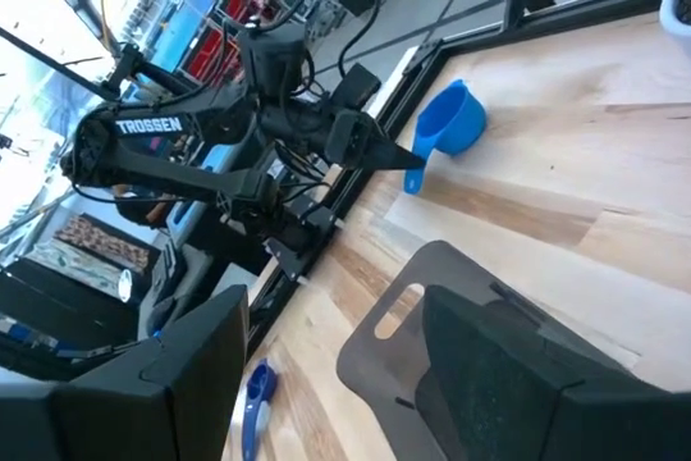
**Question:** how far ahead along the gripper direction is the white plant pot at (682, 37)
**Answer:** 17.7 cm

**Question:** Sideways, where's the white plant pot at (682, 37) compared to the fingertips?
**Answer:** 21.9 cm to the right

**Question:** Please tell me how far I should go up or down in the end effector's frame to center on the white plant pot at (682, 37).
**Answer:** 7.9 cm up

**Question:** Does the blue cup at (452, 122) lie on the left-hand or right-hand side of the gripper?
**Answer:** Right

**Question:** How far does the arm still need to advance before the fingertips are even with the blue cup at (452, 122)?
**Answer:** 38.9 cm

